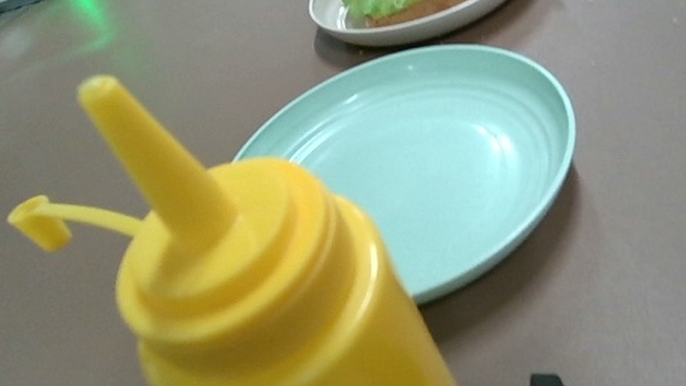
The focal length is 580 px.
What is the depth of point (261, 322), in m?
0.080
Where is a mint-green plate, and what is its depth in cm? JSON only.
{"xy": [446, 140], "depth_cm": 33.2}
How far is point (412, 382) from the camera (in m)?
0.108
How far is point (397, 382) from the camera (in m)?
0.102
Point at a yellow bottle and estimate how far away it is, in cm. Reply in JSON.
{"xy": [273, 317], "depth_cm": 8.0}
